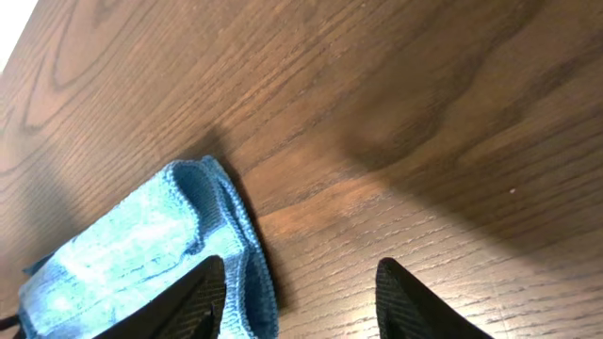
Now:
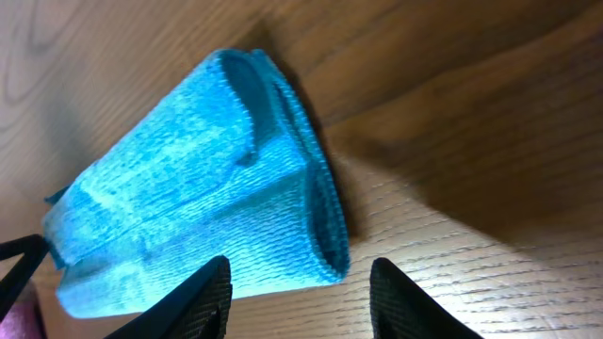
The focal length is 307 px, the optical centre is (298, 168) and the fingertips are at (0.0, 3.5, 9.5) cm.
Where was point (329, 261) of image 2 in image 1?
[256, 333]
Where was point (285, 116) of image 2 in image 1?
[228, 209]
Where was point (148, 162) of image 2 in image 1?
[119, 242]
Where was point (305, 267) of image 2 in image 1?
[238, 337]
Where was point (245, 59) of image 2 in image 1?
[195, 166]
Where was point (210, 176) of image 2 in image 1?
[170, 256]
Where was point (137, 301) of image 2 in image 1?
out of view
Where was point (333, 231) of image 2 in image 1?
[265, 304]
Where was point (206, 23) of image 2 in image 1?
[172, 126]
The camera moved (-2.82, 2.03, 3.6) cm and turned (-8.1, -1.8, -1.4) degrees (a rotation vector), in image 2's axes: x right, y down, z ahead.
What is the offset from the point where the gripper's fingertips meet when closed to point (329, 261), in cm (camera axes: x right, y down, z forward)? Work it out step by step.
In image 1: (256, 333)
Lens distortion: small
Corrected for the turn = (256, 333) rotated by (8.1, 1.8, 1.4) degrees = (265, 279)
Disparity in x = 265 - 329 = -64 px
Pixels from centre = 265 - 298 = -33 px
Depth = (focal length * move right - pixels from centre * move ahead) / disparity = (307 * (-2.82) - (-33) * 3.6) / (-64) = (-865.74 - (-118.8)) / (-64) = -746.94 / (-64) = 11.7 cm
Right of the camera = (x - centre x) * depth / focal length = (329 - 298) * 11.7 / 307 = 1.2 cm
Down from the camera = (y - centre y) * depth / focal length = (261 - 168) * 11.7 / 307 = 3.5 cm
From the fingertips = (right, down, depth) - fingertips = (1.2, 3.5, 11.7) - (0.0, 3.5, 9.5) = (1.2, 0.0, 2.2) cm
Between the fingers? no
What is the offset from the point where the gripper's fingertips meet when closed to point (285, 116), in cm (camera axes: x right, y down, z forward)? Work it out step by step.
In image 1: (228, 209)
Lens distortion: small
Corrected for the turn = (228, 209) rotated by (8.1, 1.8, 1.4) degrees = (238, 164)
Disparity in y = 164 - 116 = 48 px
Pixels from centre = 164 - 168 = -4 px
Depth = (focal length * move down - pixels from centre * move ahead) / disparity = (307 * 2.03 - (-4) * 3.6) / 48 = (623.21 - (-14.4)) / 48 = 637.61 / 48 = 13.3 cm
Right of the camera = (x - centre x) * depth / focal length = (285 - 298) * 13.3 / 307 = -0.6 cm
Down from the camera = (y - centre y) * depth / focal length = (116 - 168) * 13.3 / 307 = -2.3 cm
From the fingertips = (right, down, depth) - fingertips = (-0.6, -2.3, 13.3) - (0.0, 3.5, 9.5) = (-0.6, -5.8, 3.8) cm
Between the fingers? no
